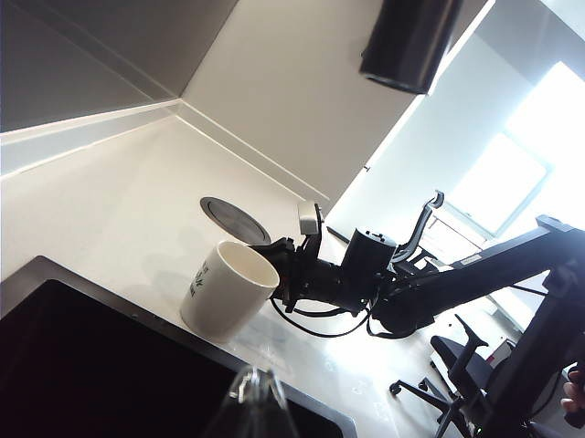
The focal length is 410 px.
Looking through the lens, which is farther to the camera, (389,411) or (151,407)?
(389,411)

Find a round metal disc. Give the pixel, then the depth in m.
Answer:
(235, 219), 0.864 m

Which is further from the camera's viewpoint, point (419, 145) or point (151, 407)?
point (419, 145)

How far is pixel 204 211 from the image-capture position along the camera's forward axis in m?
0.810

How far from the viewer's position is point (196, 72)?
1269mm

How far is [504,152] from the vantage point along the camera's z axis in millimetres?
3719

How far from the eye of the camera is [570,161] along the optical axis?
12.279ft

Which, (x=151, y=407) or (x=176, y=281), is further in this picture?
(x=176, y=281)

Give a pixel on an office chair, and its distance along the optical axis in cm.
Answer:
[420, 228], 335.7 cm

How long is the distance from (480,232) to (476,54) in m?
1.603

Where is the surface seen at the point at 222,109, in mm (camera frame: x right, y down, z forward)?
(-245, -351, 1310)

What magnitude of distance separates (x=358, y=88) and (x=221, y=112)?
438mm

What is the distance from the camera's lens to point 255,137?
134.3 cm

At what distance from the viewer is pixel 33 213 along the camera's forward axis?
1.584ft

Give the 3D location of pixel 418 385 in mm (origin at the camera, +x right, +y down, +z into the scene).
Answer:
(735, 1035, 2601)

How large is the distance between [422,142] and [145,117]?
3041mm

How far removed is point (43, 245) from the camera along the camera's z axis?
448mm

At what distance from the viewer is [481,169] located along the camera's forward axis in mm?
3768
